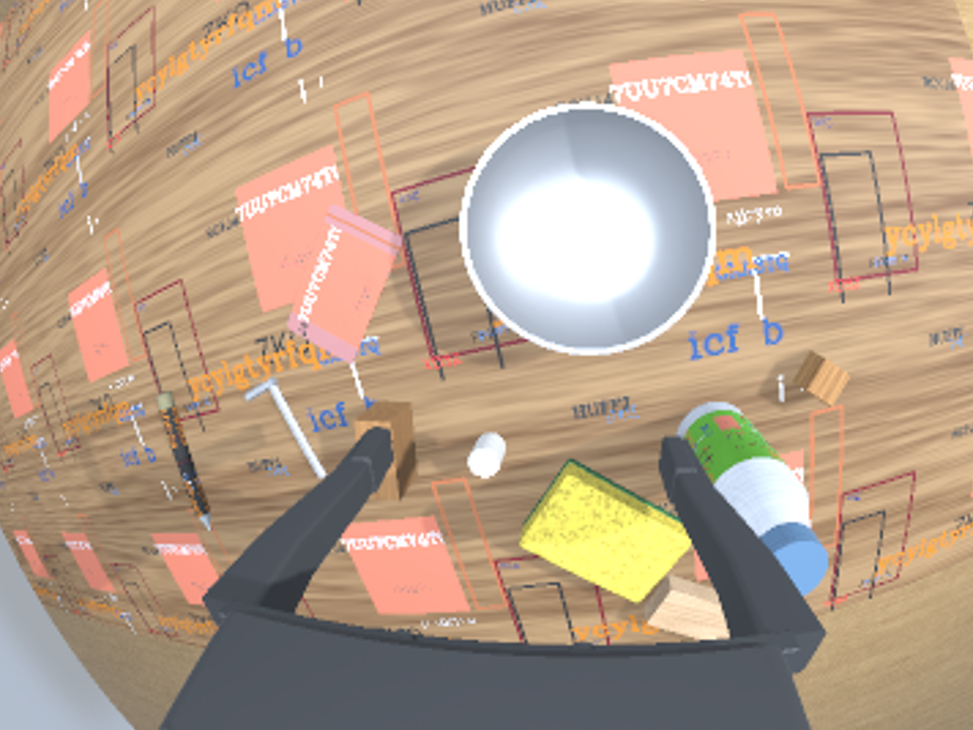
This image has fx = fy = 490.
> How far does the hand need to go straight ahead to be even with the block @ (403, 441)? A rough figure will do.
around 3 inches
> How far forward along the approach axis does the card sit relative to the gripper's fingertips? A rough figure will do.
around 5 inches
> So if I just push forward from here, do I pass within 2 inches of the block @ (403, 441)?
no
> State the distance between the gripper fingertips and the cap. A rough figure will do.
around 4 inches
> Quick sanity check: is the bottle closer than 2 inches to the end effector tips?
no
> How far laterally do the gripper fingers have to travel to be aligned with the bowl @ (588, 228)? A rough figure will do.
right by 1 inch
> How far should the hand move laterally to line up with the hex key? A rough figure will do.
left by 7 inches
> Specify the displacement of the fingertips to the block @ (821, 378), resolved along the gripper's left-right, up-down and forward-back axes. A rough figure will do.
right by 6 inches / up by 0 inches / forward by 3 inches
